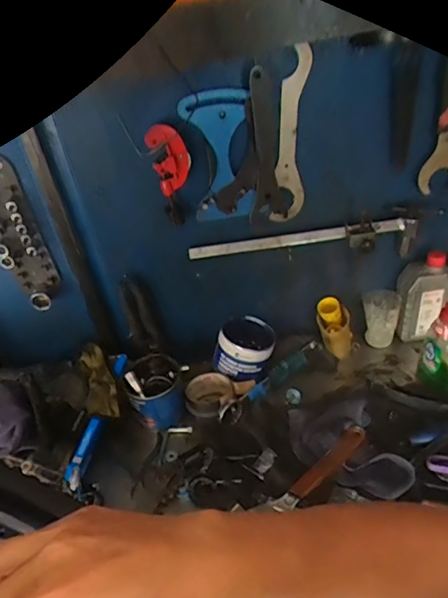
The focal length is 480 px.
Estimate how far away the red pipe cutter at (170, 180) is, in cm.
72.3
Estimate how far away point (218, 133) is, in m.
0.718
